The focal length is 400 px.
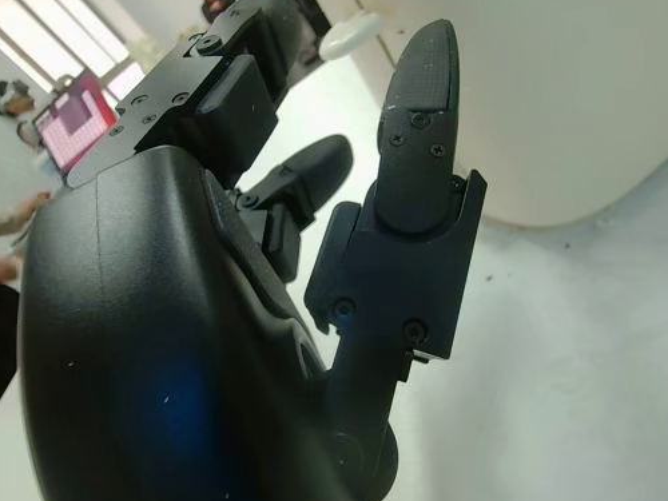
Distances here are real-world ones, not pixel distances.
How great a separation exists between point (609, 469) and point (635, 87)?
12.8 cm

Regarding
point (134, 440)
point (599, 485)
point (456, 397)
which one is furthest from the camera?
point (456, 397)

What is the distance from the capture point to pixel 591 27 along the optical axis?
13.2cm

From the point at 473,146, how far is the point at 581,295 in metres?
0.071

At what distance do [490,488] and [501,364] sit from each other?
0.145 feet

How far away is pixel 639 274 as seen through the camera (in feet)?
0.483

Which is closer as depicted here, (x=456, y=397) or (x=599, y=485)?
(x=599, y=485)

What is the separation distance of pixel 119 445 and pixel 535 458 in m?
0.129

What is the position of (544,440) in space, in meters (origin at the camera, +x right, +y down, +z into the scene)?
(0.069, 0.062, 0.130)

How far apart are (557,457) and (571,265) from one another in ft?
0.251

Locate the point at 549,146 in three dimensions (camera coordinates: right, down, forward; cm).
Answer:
(8.1, -3.9, 15.1)

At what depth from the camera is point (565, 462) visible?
0.403 ft

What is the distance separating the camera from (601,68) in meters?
0.138

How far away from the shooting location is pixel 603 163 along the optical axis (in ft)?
0.511

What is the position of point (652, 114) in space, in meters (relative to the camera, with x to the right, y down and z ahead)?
(0.119, -0.051, 0.150)

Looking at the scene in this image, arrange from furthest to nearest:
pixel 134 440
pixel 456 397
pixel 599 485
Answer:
pixel 456 397 > pixel 599 485 > pixel 134 440

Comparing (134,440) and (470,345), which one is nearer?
(134,440)

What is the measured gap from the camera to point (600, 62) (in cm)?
13.6

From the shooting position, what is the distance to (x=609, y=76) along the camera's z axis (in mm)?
140

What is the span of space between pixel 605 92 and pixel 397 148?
0.359ft

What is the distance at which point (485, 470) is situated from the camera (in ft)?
0.442

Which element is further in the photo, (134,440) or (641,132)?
(641,132)

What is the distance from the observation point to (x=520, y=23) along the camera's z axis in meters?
0.129
